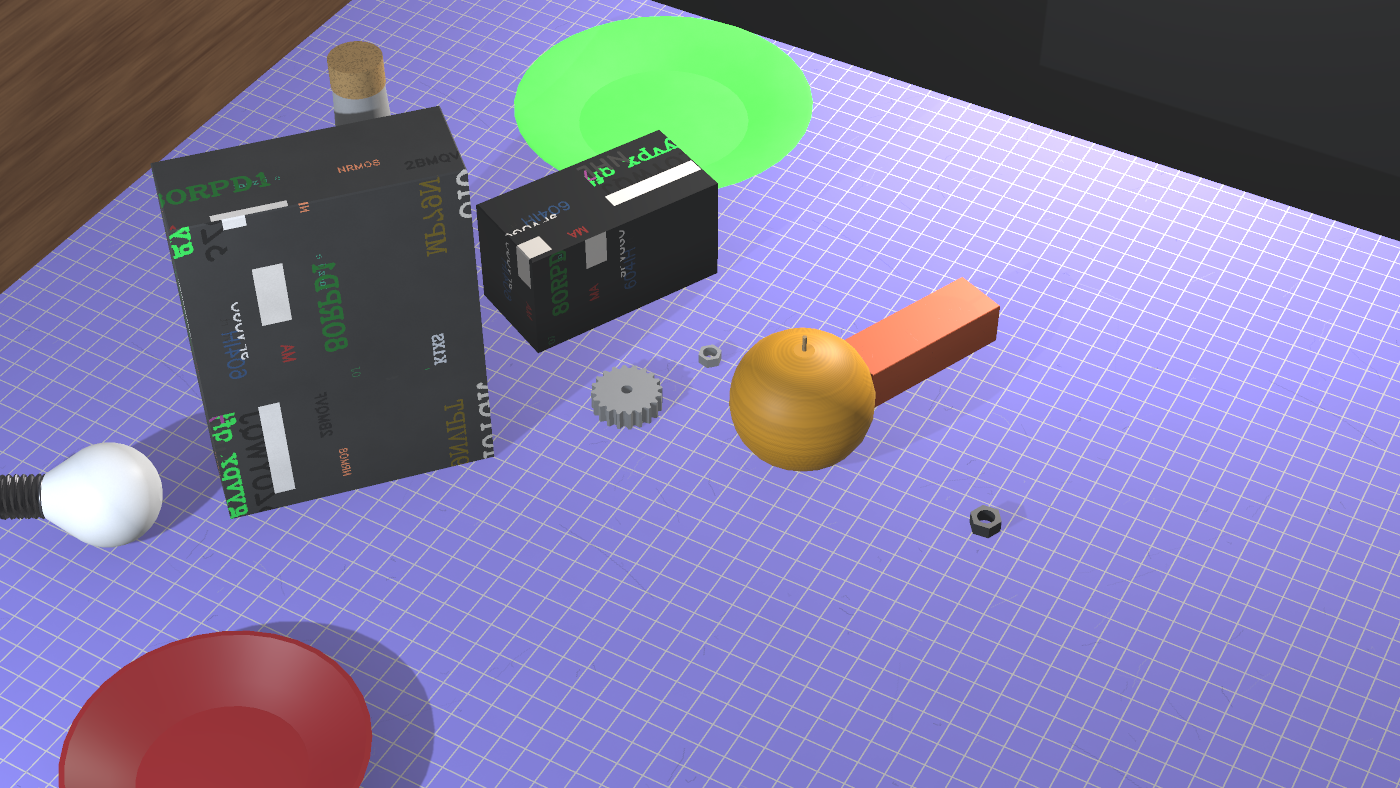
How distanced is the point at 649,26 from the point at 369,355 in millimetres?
465

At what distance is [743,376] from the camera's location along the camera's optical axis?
126.5 cm

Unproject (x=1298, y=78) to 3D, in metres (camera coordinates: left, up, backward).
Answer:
(-0.417, 0.220, -1.553)

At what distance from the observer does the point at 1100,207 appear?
1.47m

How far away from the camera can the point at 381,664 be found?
1.19 metres

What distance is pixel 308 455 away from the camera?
4.121ft

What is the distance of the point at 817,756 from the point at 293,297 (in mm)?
365

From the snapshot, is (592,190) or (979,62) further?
(979,62)

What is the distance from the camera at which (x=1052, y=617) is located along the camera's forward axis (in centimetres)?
121.7

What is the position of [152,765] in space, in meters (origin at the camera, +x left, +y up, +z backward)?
(0.280, -0.190, -1.142)

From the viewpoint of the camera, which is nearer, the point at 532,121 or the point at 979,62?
the point at 532,121

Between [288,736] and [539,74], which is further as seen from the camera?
[539,74]

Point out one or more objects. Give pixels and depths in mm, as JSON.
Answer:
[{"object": "block", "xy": [926, 337], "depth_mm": 1337}, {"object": "plate", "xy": [667, 89], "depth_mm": 1559}]

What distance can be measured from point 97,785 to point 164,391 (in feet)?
0.99

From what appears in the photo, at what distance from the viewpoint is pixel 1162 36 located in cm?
158.8

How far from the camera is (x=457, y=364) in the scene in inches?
49.09

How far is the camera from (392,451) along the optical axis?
1.27m

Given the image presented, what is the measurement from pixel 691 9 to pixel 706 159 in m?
0.33
